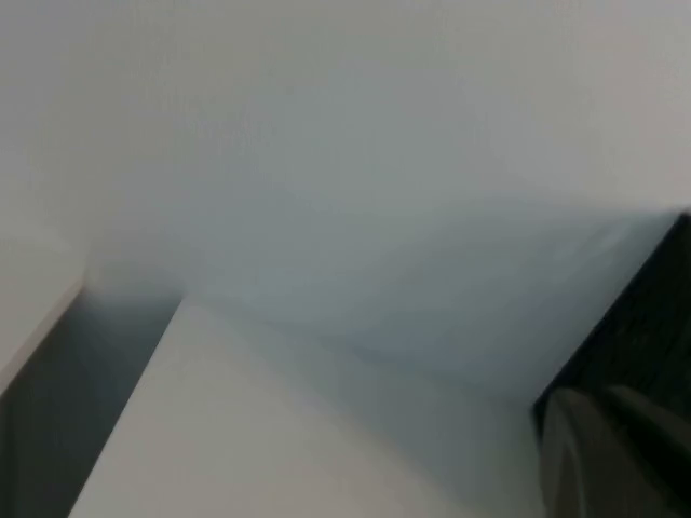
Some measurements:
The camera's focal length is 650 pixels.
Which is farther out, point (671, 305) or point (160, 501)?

Point (671, 305) is more distant.

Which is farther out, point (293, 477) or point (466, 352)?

Point (466, 352) is more distant.

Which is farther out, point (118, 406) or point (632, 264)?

Point (118, 406) is more distant.

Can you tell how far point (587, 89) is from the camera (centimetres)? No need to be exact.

Depth: 51 cm.

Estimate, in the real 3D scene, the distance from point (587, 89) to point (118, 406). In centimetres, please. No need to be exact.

Somewhere around 56 cm.

